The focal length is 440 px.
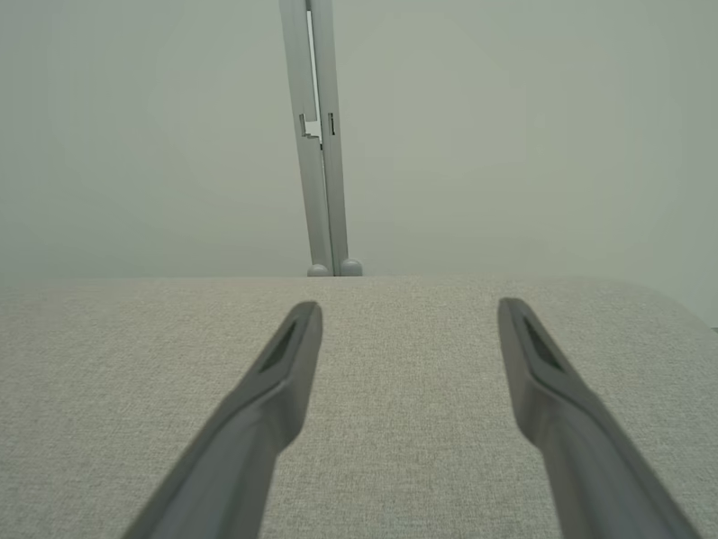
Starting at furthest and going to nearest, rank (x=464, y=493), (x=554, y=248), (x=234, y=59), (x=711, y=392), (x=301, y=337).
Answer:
(x=554, y=248) > (x=234, y=59) > (x=711, y=392) > (x=464, y=493) > (x=301, y=337)

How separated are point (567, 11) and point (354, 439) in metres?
0.662

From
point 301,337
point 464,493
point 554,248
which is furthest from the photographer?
point 554,248

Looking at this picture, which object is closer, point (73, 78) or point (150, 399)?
point (150, 399)

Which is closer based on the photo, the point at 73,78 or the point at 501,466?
the point at 501,466

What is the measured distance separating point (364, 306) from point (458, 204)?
0.400 meters

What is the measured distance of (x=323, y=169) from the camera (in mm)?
745

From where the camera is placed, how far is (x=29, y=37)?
0.685 m

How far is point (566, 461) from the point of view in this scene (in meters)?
0.067

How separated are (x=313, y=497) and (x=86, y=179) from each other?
0.746 m

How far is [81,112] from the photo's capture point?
0.729 m

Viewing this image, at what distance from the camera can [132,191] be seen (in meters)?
0.782

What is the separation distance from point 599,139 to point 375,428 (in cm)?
63.9

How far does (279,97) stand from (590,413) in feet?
2.327

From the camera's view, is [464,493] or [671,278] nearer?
[464,493]

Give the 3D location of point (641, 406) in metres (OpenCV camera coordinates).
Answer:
(0.193, 0.094, 0.283)

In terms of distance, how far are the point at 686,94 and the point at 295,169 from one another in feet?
2.074

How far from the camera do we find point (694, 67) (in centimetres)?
63.0

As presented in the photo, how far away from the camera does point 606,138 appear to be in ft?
2.250

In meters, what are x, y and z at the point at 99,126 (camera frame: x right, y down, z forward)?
(-0.415, -0.230, 0.737)

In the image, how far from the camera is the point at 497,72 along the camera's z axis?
2.158 feet

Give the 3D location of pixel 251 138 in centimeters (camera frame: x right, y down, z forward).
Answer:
(-17.0, -21.1, 72.8)

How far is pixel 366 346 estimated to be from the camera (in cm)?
35.8
